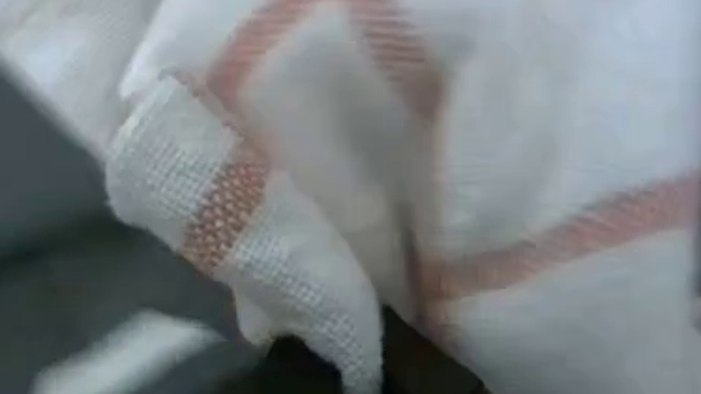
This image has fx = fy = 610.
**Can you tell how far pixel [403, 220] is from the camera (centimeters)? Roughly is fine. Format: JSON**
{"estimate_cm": 12}

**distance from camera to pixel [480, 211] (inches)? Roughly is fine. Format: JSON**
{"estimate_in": 4}

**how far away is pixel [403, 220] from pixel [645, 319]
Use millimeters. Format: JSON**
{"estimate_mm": 44}

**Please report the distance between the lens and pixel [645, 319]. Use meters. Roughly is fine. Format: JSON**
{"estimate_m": 0.11}

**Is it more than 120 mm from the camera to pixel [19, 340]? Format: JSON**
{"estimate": true}

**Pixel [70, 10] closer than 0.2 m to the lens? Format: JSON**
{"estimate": true}

